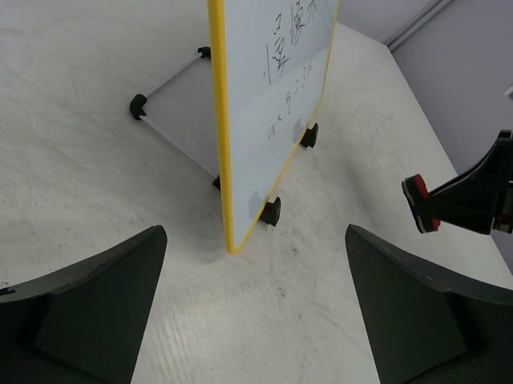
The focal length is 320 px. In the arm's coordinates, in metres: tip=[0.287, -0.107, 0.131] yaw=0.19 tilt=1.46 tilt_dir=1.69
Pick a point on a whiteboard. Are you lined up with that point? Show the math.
Whiteboard: pixel (271, 44)
Where the gripper would land if lowered vertically: (167, 290)
Offset right in the picture ≈ -0.002 m
Offset up in the picture ≈ 0.123 m
Picture right, in the arm's axes = (cos(yaw), sin(yaw)) = (cos(0.19), sin(0.19)) = (0.982, 0.189)
Picture up, in the arm's axes = (-sin(yaw), cos(yaw)) = (-0.189, 0.982)
Move = offset right × picture right + offset up × picture up = -0.002 × (0.982, 0.189) + 0.123 × (-0.189, 0.982) = (-0.025, 0.120) m
New position = tip + move = (0.287, -0.107) + (-0.025, 0.120) = (0.262, 0.013) m
Distance to move = √((-0.025)² + 0.120²) = 0.123 m
Lined up (within 0.02 m)? 0.123 ≥ 0.02, so no
